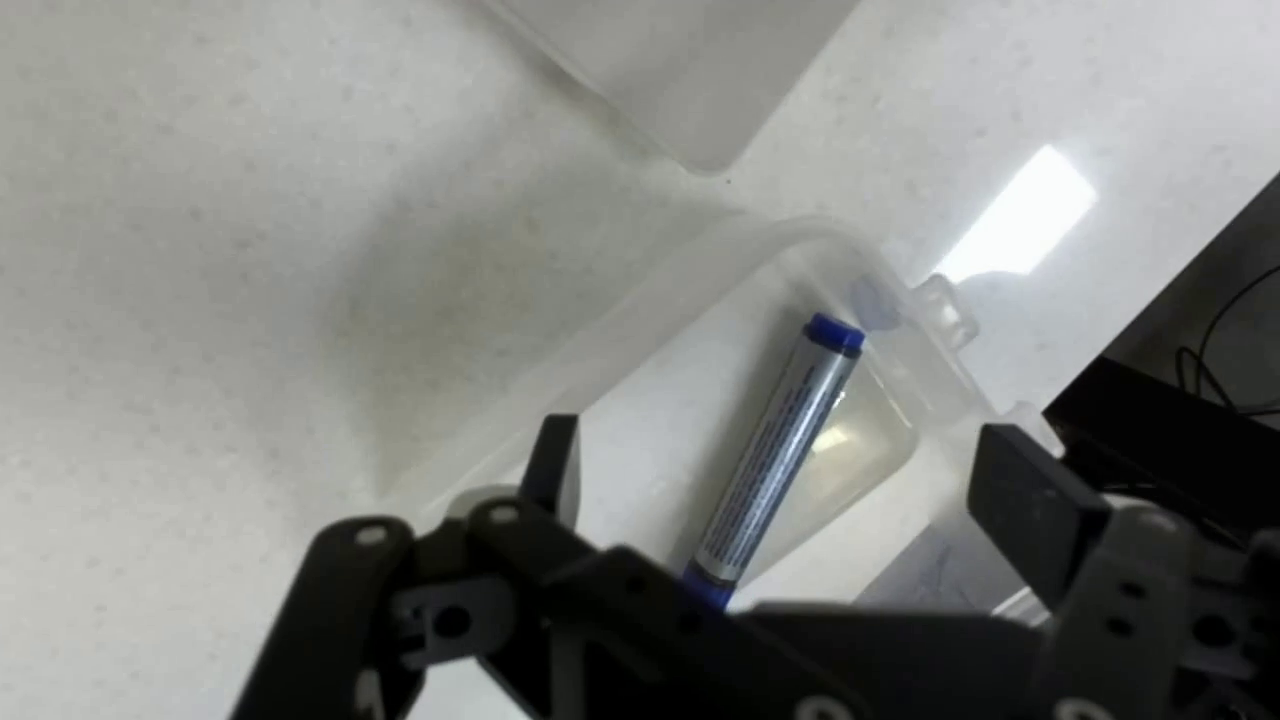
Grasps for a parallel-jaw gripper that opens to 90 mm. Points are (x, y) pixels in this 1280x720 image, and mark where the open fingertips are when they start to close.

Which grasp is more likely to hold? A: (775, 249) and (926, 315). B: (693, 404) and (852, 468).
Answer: B

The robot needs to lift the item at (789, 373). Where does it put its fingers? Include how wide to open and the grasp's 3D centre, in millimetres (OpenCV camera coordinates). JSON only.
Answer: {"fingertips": [[715, 427], [822, 466]], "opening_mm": 39, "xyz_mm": [41, 28, 242]}

